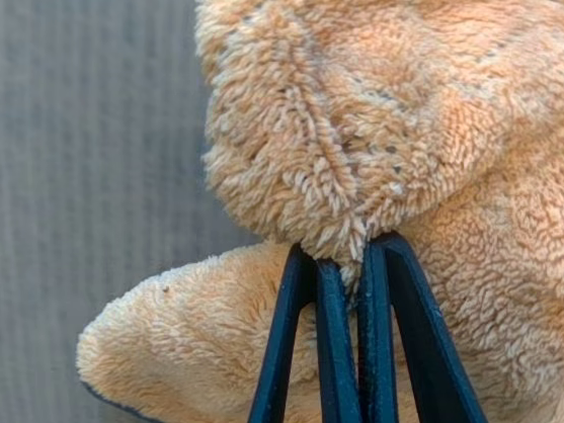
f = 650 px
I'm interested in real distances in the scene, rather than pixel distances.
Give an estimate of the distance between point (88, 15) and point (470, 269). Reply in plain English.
A string stretched from point (88, 15) to point (470, 269) would measure 0.127m.
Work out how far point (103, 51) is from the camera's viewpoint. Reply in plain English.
As far as I can tell, point (103, 51) is 0.190m from the camera.
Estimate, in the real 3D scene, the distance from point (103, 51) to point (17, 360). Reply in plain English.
The distance from point (103, 51) to point (17, 360) is 0.119m.
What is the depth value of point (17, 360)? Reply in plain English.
The distance from the camera to point (17, 360) is 0.237m.
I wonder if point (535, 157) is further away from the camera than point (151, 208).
No
